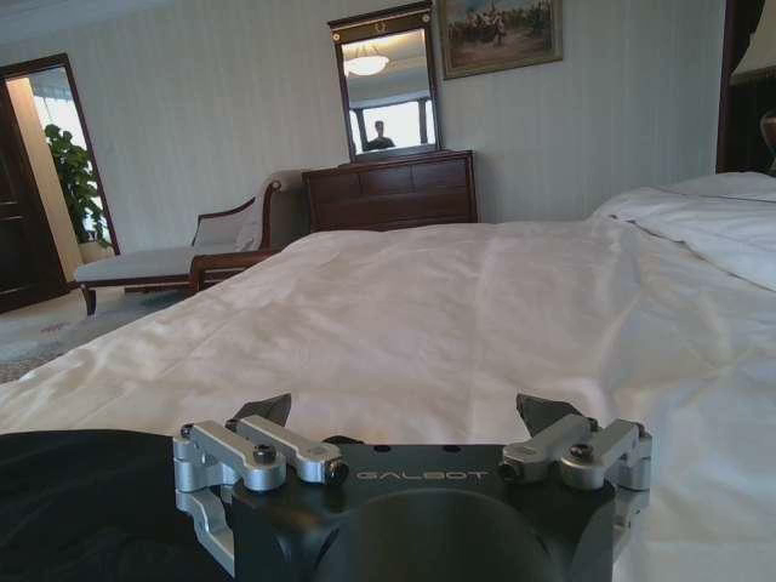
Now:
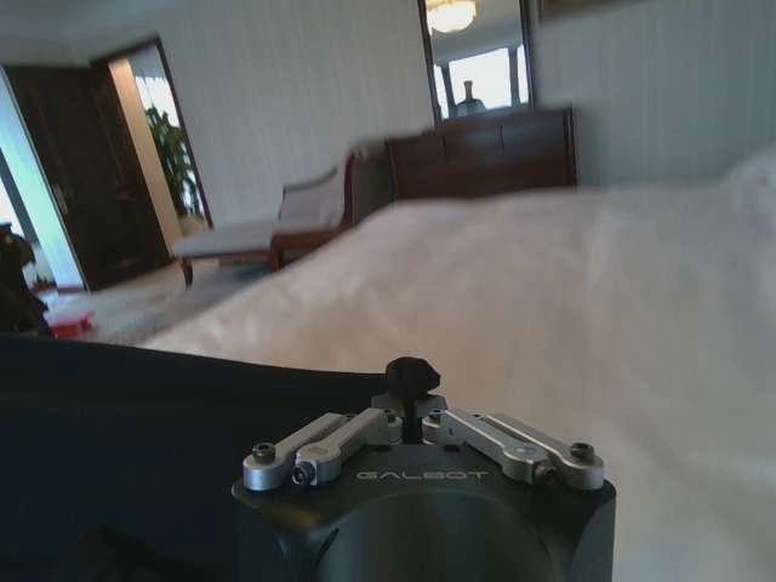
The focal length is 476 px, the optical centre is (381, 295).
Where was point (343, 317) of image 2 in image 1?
[279, 316]
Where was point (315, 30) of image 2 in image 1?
[235, 65]
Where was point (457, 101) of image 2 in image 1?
[370, 139]
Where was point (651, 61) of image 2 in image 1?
[537, 117]
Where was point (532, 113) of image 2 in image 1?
[439, 153]
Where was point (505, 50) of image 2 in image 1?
[413, 101]
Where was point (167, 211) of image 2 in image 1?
[67, 237]
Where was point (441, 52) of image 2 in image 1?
[356, 100]
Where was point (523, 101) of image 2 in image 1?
[430, 142]
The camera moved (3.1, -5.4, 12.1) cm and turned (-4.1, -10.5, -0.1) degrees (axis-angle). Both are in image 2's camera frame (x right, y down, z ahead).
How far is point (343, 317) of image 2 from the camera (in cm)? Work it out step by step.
Match in image 1: (279, 316)
Lens distortion: small
Corrected for the turn = (279, 316) rotated by (4.1, 10.5, 0.1) degrees = (368, 282)
Parallax in y = 282 - 317 = -35 px
Pixels from centre = 282 - 295 = -13 px
Depth = (focal length * move down - pixels from centre * move ahead) / parallax = (476 * (-5.4) - (-13) * 12.1) / (-35) = (-2570.4 - (-157.3)) / (-35) = -2413.1 / (-35) = 68.9 cm
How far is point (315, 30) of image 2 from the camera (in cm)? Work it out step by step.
Match in image 1: (235, 65)
Lens distortion: small
Corrected for the turn = (235, 65) rotated by (4.1, 10.5, 0.1) degrees = (323, 31)
Parallax in x = 323 - 315 = 8 px, too small to triangulate
Depth by eye ≈ 348.3 cm
